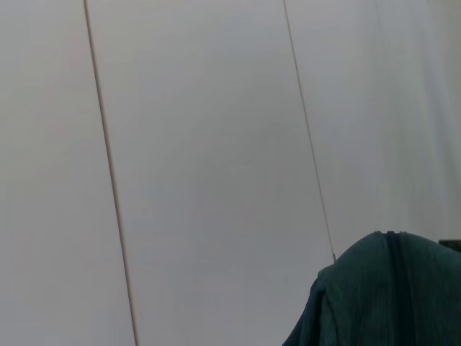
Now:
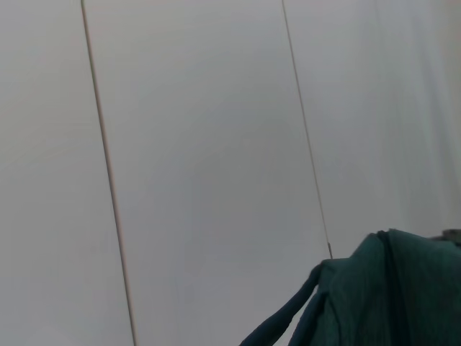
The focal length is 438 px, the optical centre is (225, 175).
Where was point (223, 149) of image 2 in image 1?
[227, 160]
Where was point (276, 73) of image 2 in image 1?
[280, 83]
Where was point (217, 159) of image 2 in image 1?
[222, 170]
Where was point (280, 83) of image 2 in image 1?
[284, 93]
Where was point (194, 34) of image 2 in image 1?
[198, 45]
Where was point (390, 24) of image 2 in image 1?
[392, 34]
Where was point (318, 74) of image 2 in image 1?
[321, 84]
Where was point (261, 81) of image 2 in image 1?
[265, 91]
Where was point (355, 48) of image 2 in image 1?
[358, 58]
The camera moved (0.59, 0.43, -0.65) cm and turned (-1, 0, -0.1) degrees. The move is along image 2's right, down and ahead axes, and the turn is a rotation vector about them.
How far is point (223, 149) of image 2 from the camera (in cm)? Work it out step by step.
Match in image 1: (227, 160)
Lens distortion: small
Without the rotation = (227, 160) rotated by (1, 0, 0.1) degrees = (227, 152)
Shift in x = 227 - 223 = 4 px, too small to triangulate
Depth ≈ 57.4 cm
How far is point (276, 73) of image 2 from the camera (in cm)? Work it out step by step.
Match in image 1: (280, 83)
Lens distortion: small
Without the rotation = (280, 83) rotated by (1, 0, 0.1) degrees = (280, 75)
Shift in x = 280 - 276 = 4 px, too small to triangulate
Depth ≈ 67.4 cm
